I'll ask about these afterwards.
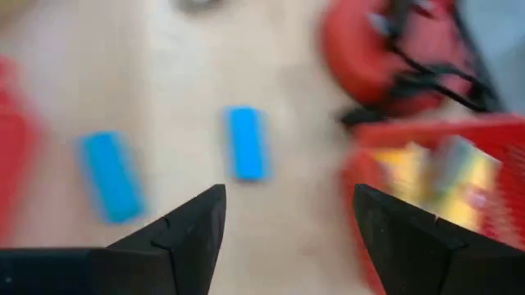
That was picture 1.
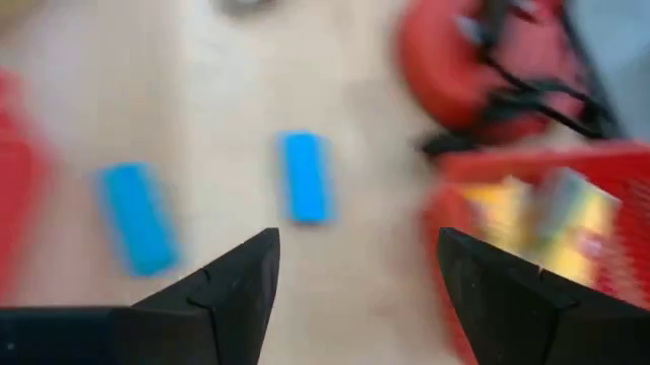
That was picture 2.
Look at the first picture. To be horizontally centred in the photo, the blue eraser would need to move right.
